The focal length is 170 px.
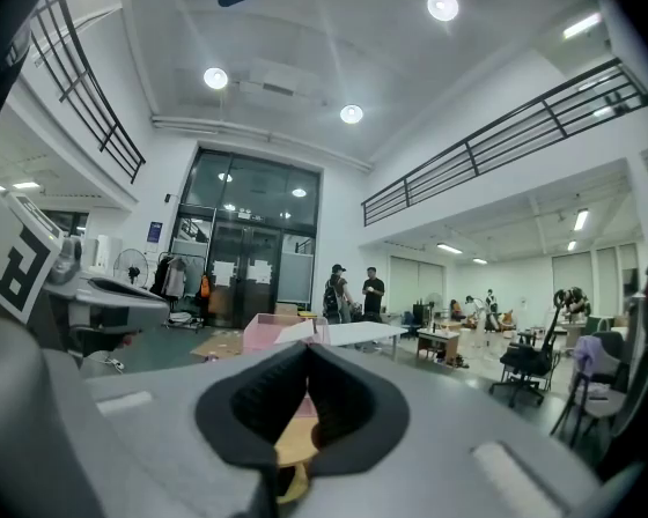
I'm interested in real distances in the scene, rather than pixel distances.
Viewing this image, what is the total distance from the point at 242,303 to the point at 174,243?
6.926ft

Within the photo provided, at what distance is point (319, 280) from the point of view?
13.874 ft

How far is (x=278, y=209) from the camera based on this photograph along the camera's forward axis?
4.215 metres

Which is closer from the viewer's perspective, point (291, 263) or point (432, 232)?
point (432, 232)

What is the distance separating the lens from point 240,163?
3.919 meters

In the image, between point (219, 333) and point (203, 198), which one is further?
point (203, 198)

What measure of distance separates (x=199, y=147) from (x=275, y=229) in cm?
308.5

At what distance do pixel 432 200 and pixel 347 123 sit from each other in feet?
9.121

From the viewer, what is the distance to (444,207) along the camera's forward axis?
2.537 metres

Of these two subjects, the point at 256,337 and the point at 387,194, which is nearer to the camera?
the point at 256,337

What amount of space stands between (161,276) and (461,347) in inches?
267.81

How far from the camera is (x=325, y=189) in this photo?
4509mm

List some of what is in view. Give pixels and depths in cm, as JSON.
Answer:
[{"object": "organizer", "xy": [267, 332], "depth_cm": 71.8}]

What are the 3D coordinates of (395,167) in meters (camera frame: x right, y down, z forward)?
(1.782, -2.259, 3.880)

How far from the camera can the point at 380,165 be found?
4.461m

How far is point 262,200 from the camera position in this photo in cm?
407.5

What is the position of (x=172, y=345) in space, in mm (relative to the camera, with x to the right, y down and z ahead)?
(-2362, 1385, 2014)

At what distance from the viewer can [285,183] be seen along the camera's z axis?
4374 millimetres
